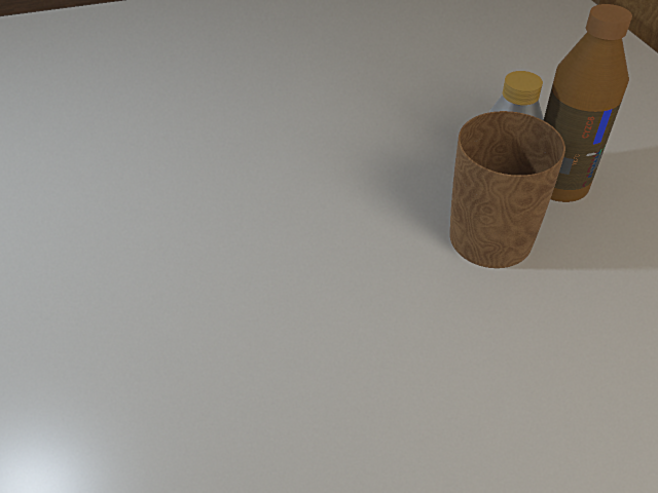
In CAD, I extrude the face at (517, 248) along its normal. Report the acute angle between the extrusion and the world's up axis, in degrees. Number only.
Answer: 87
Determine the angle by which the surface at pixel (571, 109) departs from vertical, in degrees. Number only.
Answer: 0
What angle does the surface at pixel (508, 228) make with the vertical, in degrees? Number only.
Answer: 2
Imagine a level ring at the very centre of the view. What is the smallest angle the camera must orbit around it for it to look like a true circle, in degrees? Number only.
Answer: 42
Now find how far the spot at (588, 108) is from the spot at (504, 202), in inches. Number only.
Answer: 4.5
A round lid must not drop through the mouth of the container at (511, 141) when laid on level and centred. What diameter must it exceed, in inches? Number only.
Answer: 3.0
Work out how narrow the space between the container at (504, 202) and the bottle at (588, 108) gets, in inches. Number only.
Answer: 1.4
